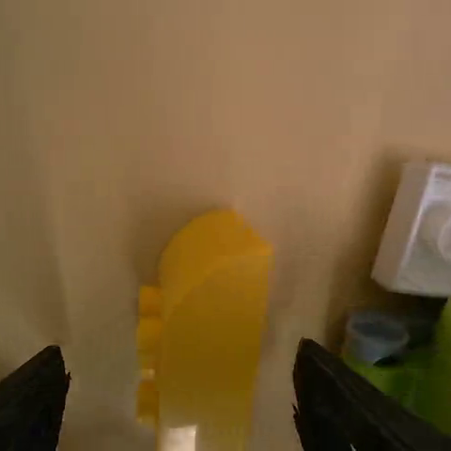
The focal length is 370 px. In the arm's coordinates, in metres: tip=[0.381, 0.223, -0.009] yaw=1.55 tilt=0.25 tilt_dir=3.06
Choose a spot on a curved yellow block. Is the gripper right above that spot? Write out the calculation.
Curved yellow block: at (202, 319)
Going straight down, the gripper lands at: (180, 362)
Gap right in the picture ≈ 0.005 m
Gap up in the picture ≈ 0.022 m
Picture right, in the arm's axes = (cos(yaw), sin(yaw)) = (cos(1.55), sin(1.55)) = (0.021, 1.000)
Picture up, in the arm's axes = (-sin(yaw), cos(yaw)) = (-1.000, 0.021)
Move = gap right × picture right + gap up × picture up = 0.005 × (0.021, 1.000) + 0.022 × (-1.000, 0.021) = (-0.022, 0.005) m
Goal = tip + move = (0.381, 0.223) + (-0.022, 0.005) = (0.359, 0.228) m
Length of the move = √((-0.022)² + 0.005²) = 0.023 m
Lined up (within 0.02 m)? 0.023 ≥ 0.02, so no
